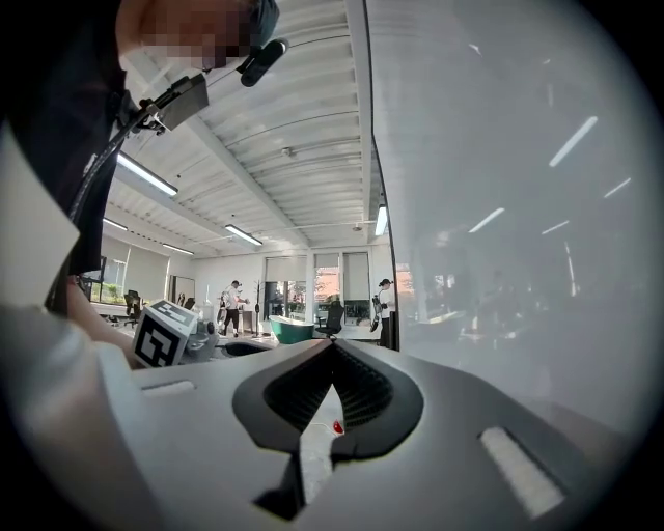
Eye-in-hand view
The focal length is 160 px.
1. Which one is closer up, point (289, 284) or point (265, 182)? Reply in plain English.
Between point (265, 182) and point (289, 284), the nearer to the camera turns out to be point (265, 182).
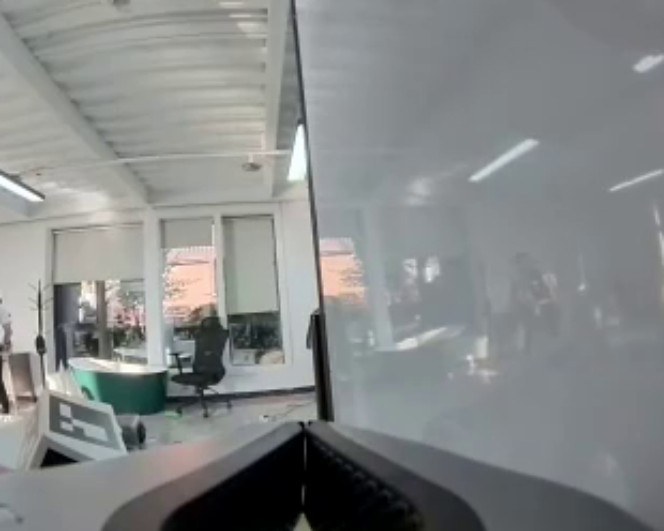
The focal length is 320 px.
2. Which one is closer up, point (204, 412) or point (161, 18)? Reply in plain English.
Between point (161, 18) and point (204, 412), the nearer to the camera turns out to be point (161, 18).
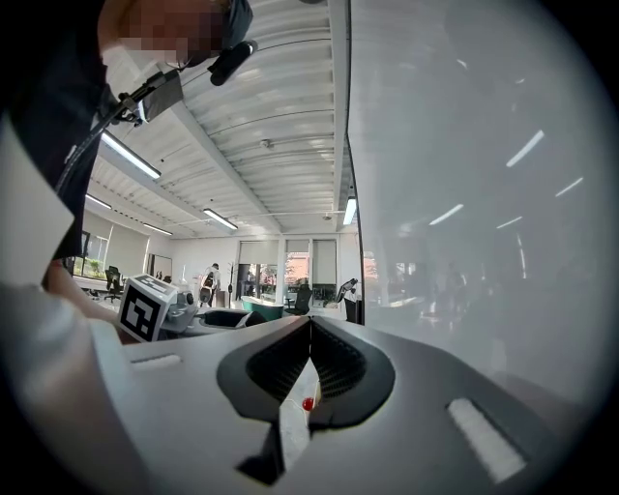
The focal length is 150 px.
3. Which one is closer up, point (210, 198) or point (425, 250)? Reply in plain English.
Between point (425, 250) and point (210, 198), the nearer to the camera turns out to be point (425, 250).
